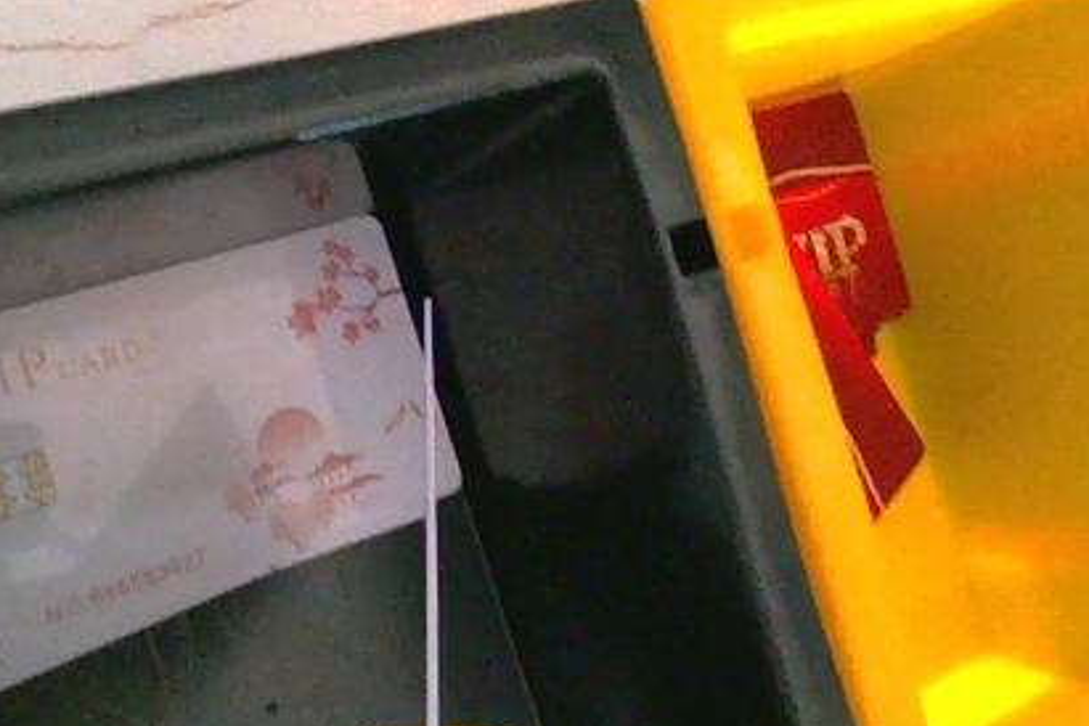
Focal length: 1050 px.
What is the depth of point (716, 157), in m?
0.135
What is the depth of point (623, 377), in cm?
14.6
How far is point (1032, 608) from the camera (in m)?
0.235
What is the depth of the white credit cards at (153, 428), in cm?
17.4
